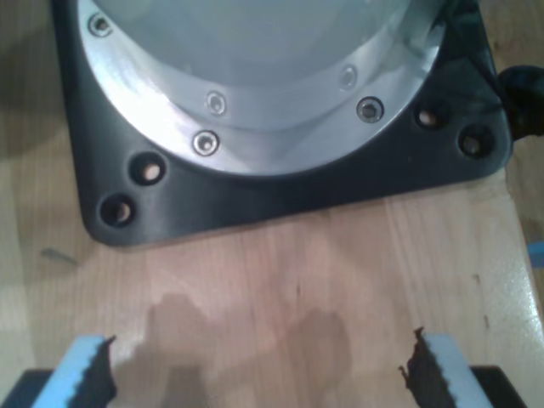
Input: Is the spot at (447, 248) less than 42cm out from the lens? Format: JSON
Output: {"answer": true}
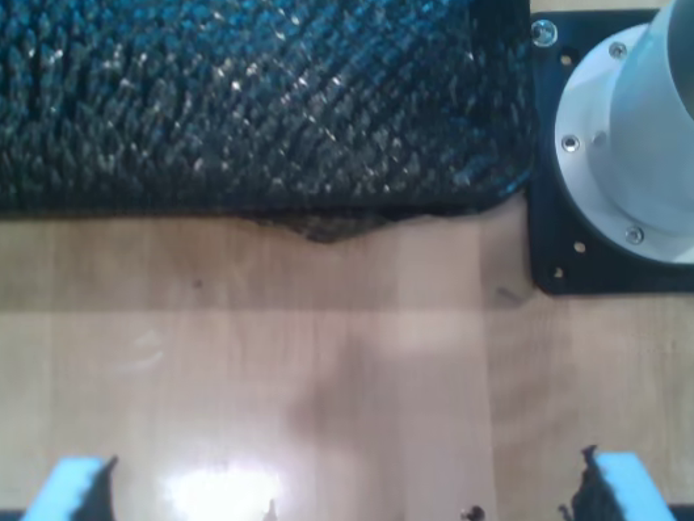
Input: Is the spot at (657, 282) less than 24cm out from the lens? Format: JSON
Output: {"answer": false}
